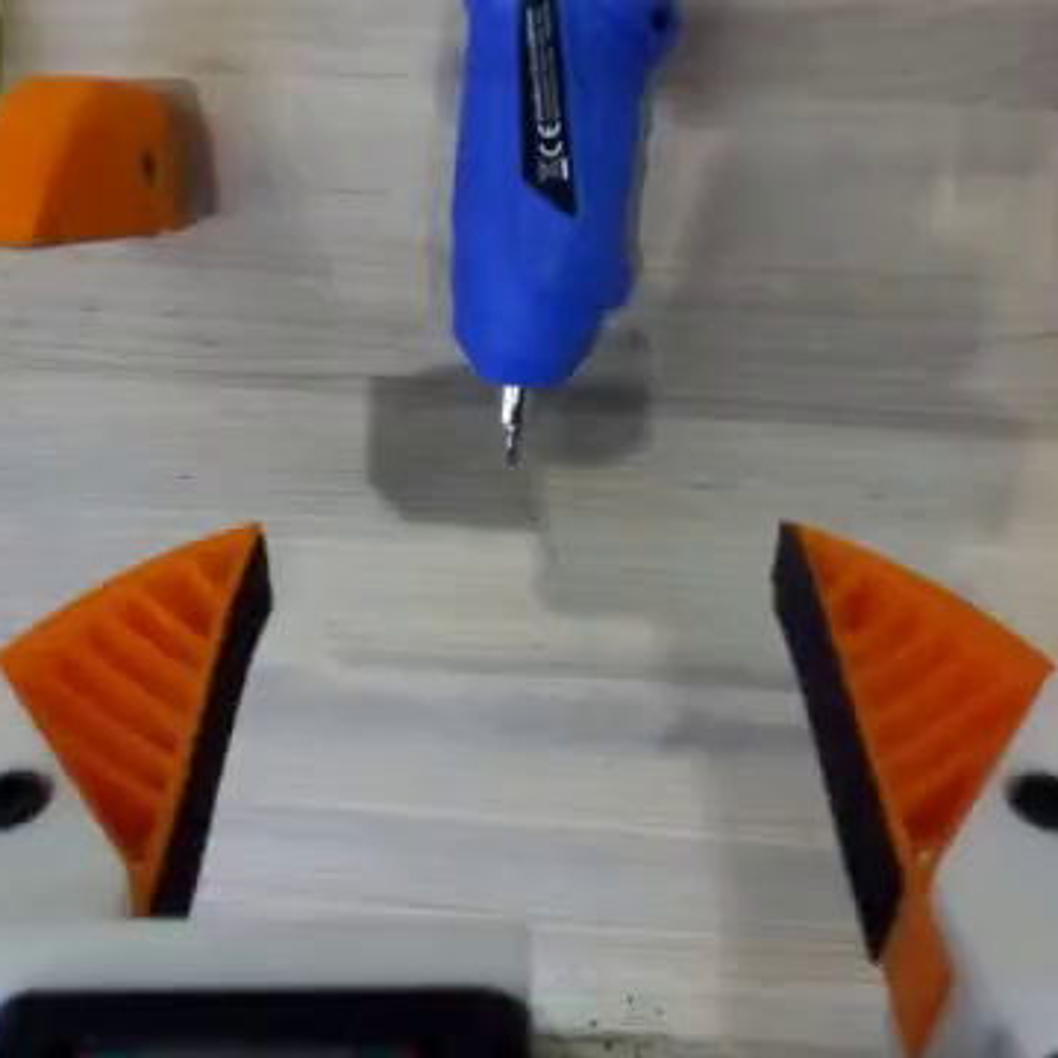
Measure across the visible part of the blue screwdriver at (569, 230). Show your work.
True span ≈ 4.5 cm
Edge pixels: (455, 223), (631, 234)
Span in pixels = √((631 - 455)² + (234 - 223)²) = 176 px
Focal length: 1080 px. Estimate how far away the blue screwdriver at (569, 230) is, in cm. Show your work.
Distance = focal length × true span / span in pixels = 1080 × 4.5 / 176 = 27.6 cm
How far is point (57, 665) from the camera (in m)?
0.14
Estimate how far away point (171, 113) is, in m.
0.31
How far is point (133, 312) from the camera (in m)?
0.32
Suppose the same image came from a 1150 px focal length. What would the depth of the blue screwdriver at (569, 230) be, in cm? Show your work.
Distance = focal length × true span / span in pixels = 1150 × 4.5 / 176 = 29.4 cm
